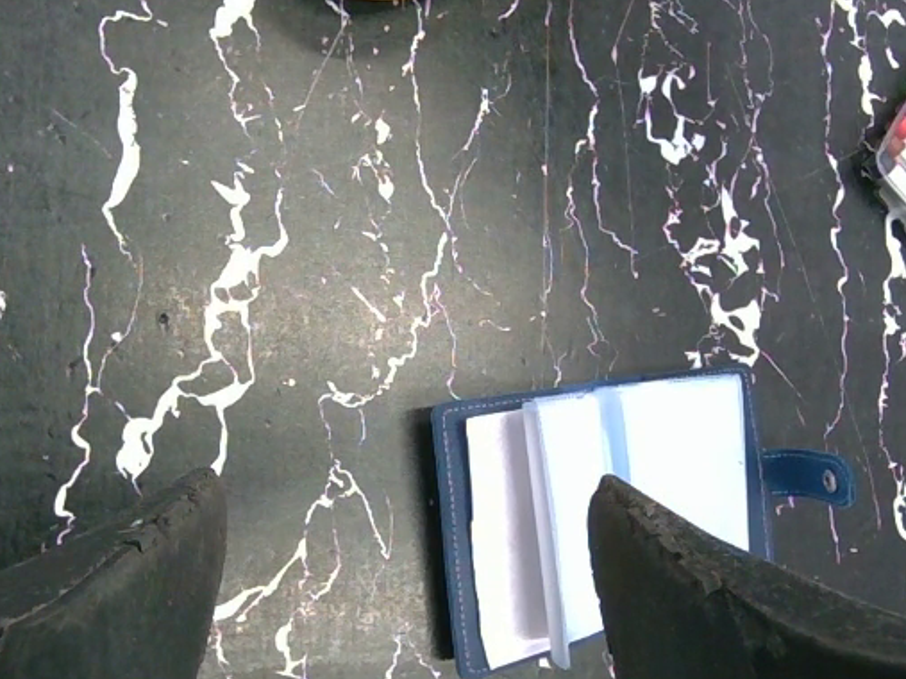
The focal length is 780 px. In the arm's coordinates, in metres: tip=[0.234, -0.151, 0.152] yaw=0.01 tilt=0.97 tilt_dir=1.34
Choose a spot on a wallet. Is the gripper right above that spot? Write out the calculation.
Wallet: at (660, 431)
Going straight down, the gripper lands at: (281, 467)
Gap right in the picture ≈ 0.149 m
Gap up in the picture ≈ 0.014 m
Picture right, in the arm's axes = (cos(yaw), sin(yaw)) = (cos(0.01), sin(0.01)) = (1.000, 0.010)
Picture up, in the arm's axes = (-sin(yaw), cos(yaw)) = (-0.010, 1.000)
Move = gap right × picture right + gap up × picture up = 0.149 × (1.000, 0.010) + 0.014 × (-0.010, 1.000) = (0.149, 0.015) m
Target = tip + move = (0.234, -0.151) + (0.149, 0.015) = (0.383, -0.136) m
Length of the move = √(0.149² + 0.015²) = 0.150 m
Lined up (within 0.02 m)? 0.150 ≥ 0.02, so no
